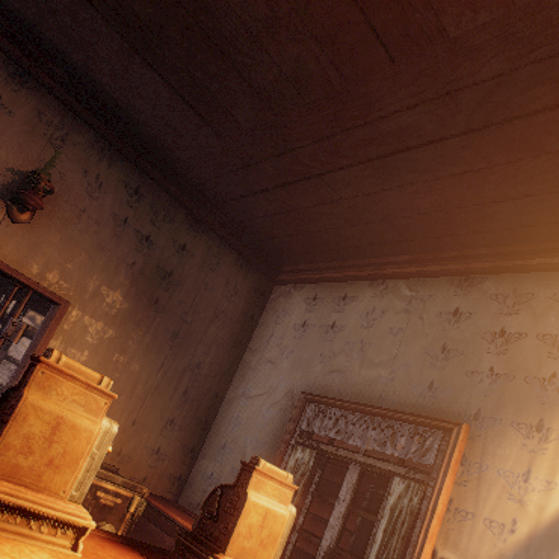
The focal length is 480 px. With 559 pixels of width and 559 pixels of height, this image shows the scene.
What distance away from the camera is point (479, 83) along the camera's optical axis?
3018 millimetres

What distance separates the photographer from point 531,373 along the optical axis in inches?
137

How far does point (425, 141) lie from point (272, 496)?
2509mm

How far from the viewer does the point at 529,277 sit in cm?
395

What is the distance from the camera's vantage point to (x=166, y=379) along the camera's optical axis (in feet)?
16.0

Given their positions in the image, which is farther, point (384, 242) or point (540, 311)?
point (384, 242)

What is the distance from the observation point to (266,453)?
4.50 metres

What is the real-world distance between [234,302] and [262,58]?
2.79 m

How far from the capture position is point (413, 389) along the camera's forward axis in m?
3.97

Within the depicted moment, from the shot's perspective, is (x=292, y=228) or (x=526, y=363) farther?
(x=292, y=228)

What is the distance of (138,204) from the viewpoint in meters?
4.76

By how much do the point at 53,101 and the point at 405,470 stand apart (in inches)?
165

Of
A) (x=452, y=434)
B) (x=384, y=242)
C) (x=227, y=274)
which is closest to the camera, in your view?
(x=452, y=434)

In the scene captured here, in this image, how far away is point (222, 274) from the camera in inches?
214

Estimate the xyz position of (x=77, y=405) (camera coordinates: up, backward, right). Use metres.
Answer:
(-0.46, -1.63, -0.73)

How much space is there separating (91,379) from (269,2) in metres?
2.44

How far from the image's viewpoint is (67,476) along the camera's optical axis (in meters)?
1.56

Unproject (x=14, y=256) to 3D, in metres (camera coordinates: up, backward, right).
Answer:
(0.19, -3.91, -2.27)

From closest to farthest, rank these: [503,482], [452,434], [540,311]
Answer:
[503,482], [452,434], [540,311]

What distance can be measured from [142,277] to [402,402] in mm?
2686

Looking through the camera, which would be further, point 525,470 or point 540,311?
point 540,311

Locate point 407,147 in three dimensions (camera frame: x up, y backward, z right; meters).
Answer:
(0.87, -3.61, 0.84)

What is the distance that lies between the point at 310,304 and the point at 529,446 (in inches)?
103
